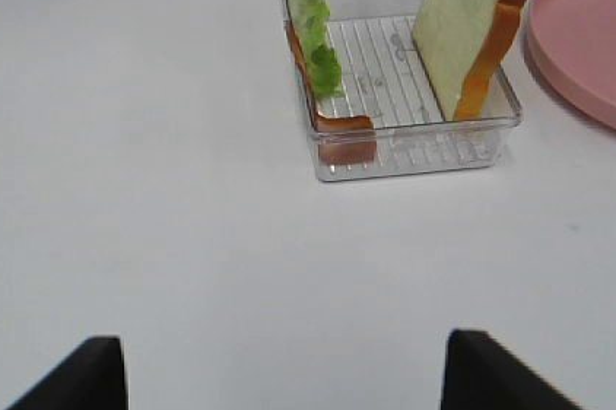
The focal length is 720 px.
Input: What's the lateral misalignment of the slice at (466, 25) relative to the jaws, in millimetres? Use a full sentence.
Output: The left-right offset of the slice at (466, 25) with respect to the end effector is 127 millimetres right.
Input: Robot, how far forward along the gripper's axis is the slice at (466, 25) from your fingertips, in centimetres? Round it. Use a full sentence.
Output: Moving straight along its axis, the tool tip reaches the level of the slice at (466, 25) after 38 centimetres.
